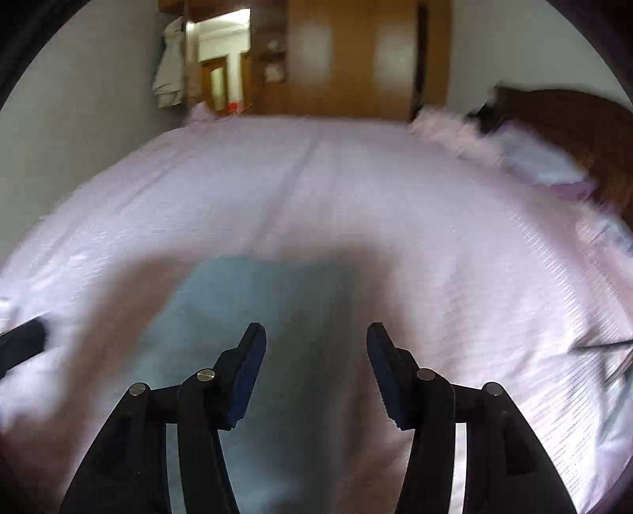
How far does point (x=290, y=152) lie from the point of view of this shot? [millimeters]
603 millimeters or so.

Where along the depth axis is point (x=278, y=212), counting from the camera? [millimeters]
It's roughly 361 millimeters from the lens.

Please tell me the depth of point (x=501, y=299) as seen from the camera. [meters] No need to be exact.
The camera is 0.24 meters from point (x=501, y=299).

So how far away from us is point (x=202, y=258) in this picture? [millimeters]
Somewhere near 280 millimeters.

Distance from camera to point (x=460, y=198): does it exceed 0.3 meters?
yes

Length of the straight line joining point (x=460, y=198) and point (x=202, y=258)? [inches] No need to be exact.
About 19 inches apart.

